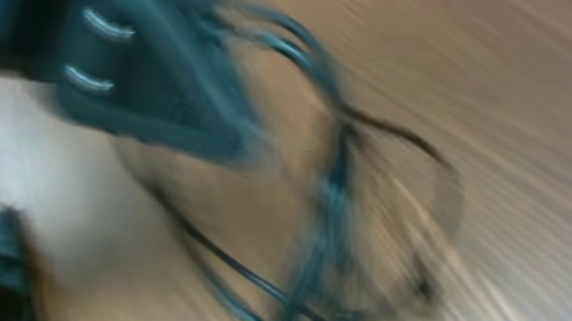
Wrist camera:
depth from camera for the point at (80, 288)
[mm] 521 mm or so.
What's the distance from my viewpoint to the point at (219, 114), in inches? 6.5 in, roughly.
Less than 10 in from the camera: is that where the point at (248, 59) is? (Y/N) N
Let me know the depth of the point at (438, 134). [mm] It's roughly 491 mm from the lens.
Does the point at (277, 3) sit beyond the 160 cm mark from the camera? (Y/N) N
